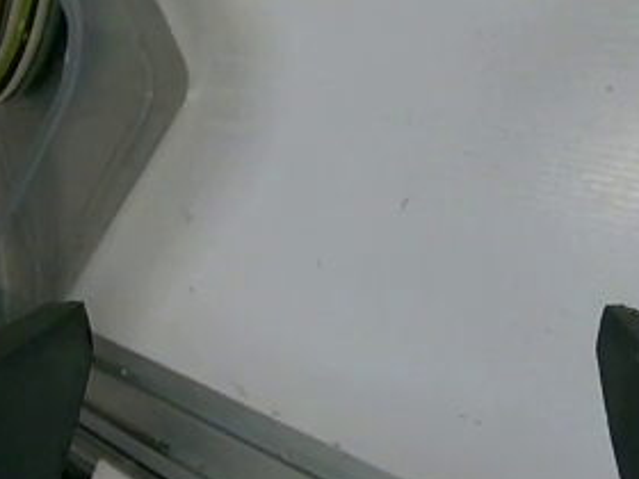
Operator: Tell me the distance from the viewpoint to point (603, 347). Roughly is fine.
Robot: 15 centimetres, roughly.
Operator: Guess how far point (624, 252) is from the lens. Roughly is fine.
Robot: The depth is 29 centimetres.
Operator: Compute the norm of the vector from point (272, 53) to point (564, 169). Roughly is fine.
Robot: About 19 centimetres.
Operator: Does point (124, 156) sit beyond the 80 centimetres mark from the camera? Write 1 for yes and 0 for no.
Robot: 0
